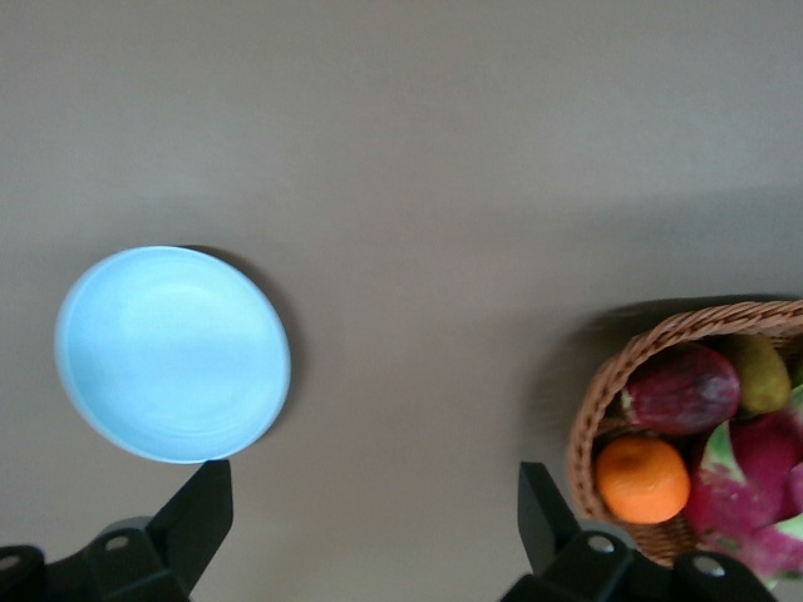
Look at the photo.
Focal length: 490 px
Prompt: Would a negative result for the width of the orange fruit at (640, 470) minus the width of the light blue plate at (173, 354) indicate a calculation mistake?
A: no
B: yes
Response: A

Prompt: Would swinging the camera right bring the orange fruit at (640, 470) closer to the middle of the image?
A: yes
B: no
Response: A

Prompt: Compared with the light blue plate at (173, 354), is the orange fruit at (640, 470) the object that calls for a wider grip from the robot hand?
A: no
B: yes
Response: A

